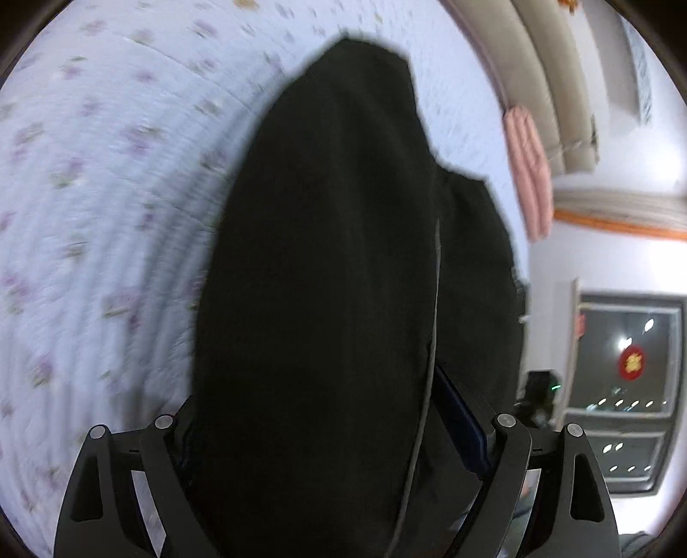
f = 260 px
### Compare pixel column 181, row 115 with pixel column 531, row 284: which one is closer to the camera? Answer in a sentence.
The closer one is pixel column 181, row 115.

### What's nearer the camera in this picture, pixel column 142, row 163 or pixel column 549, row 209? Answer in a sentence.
The nearer one is pixel column 142, row 163.

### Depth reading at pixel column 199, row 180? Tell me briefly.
About 8.5 cm.

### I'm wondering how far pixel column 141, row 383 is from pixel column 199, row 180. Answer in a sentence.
It comes to 7.9 cm.

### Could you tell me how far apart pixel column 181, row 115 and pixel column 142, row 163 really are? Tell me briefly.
Looks like 2.6 cm.

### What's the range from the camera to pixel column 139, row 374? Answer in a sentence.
Pixel column 139, row 374 sits about 7.2 cm away.

